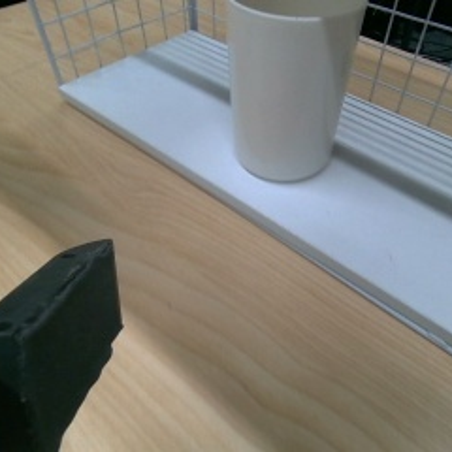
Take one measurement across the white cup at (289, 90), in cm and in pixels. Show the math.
Real span: about 6.1 cm
Opposite edges: (232, 90), (343, 90)
Span in pixels = 343 - 232 = 111 px
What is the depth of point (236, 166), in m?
0.272
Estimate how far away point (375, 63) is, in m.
0.405
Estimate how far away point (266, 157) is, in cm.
24.5
